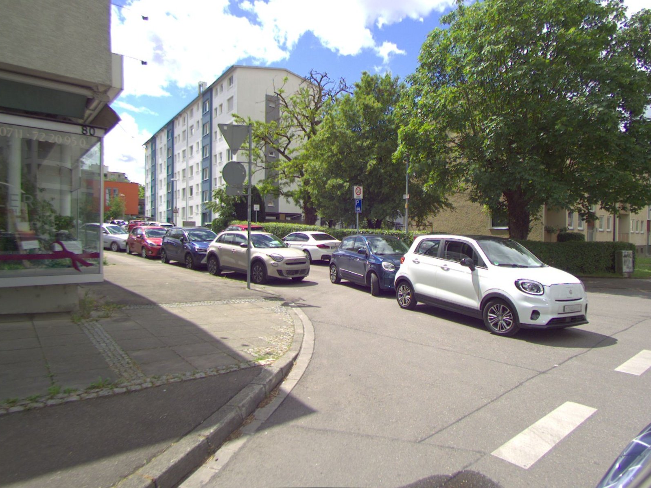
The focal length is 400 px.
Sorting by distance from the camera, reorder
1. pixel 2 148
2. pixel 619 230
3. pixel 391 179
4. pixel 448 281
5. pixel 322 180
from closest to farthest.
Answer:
pixel 448 281, pixel 2 148, pixel 391 179, pixel 322 180, pixel 619 230

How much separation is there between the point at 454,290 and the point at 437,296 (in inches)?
20.0

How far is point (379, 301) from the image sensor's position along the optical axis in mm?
9110

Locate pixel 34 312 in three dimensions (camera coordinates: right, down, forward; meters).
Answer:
(-4.38, 1.00, 6.05)

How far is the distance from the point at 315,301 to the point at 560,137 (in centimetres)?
1150

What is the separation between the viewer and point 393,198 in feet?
76.5

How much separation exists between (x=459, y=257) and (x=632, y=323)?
3232 mm

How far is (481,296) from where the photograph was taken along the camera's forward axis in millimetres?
6822

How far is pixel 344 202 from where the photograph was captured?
922 inches

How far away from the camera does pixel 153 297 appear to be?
8.03 meters

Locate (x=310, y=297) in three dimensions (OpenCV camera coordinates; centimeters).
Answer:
(-36, 122, 958)

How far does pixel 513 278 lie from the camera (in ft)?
20.8

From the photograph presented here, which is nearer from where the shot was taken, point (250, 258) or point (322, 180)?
point (250, 258)

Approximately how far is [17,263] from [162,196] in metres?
65.1

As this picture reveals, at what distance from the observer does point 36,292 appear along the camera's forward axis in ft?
20.5

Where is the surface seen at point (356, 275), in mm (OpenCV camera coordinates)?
(869, 861, 11454)

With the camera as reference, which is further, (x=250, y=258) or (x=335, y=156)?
(x=335, y=156)

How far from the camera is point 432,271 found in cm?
785

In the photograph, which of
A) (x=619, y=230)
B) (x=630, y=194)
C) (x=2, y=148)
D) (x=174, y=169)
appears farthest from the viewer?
(x=174, y=169)

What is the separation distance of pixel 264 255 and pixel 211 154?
1520 inches

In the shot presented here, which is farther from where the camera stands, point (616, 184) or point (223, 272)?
point (616, 184)

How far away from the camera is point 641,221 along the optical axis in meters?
38.6

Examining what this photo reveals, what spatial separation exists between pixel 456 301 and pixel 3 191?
10.8 meters
